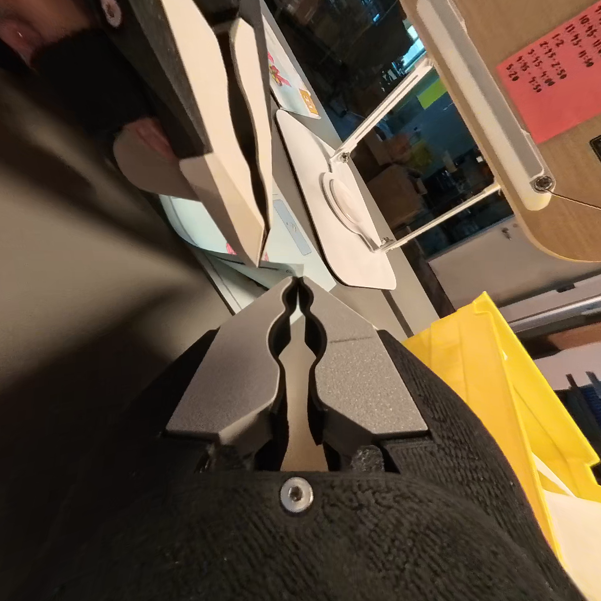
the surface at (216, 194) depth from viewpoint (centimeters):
10.8
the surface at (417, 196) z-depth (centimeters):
262.0
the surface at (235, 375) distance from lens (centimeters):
7.9
